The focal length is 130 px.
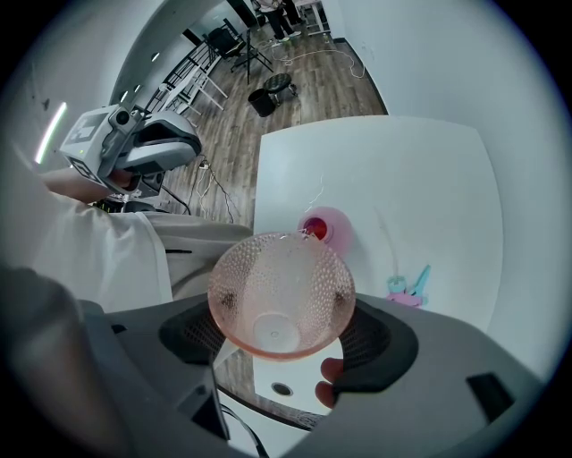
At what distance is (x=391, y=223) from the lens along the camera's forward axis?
8.69 inches

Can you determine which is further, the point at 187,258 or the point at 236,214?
the point at 236,214

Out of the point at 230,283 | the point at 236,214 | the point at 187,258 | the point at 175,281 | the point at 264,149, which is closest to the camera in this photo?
the point at 230,283

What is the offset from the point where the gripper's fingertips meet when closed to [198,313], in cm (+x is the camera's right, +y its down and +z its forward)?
(-3.2, -1.3, -5.6)

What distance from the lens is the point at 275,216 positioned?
1.035 feet

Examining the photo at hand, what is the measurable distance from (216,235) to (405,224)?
0.482 meters

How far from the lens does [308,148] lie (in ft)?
0.991

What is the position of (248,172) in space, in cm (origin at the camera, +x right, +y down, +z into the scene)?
(-38.2, -59.6, 139.5)

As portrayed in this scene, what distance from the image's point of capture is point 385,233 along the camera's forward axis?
223mm

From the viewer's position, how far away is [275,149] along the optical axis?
1.106 ft

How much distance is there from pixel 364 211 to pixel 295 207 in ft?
0.473

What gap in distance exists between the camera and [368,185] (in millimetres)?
244

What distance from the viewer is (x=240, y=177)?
142.4 centimetres

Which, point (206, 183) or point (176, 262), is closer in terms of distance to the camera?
point (176, 262)

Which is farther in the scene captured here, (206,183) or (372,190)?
(206,183)

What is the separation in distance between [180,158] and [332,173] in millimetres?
273

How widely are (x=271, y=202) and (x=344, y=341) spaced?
29.7 cm

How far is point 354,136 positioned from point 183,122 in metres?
0.330

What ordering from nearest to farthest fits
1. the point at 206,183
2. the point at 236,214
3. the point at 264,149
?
the point at 264,149 < the point at 236,214 < the point at 206,183

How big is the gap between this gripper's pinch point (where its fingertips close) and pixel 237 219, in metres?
1.356

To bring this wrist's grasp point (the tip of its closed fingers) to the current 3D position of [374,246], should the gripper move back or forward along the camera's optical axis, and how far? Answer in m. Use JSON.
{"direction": "forward", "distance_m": 0.123}

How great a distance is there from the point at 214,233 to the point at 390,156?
0.503 m

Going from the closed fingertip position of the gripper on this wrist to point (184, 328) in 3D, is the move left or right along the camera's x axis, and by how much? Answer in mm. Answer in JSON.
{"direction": "left", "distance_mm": 34}

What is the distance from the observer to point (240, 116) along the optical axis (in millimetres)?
1570

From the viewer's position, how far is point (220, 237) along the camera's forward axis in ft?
1.339

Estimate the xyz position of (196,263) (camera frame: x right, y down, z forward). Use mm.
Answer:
(-209, 87, 289)

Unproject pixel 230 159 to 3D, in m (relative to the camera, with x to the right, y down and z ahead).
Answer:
(-0.658, -0.837, 1.528)
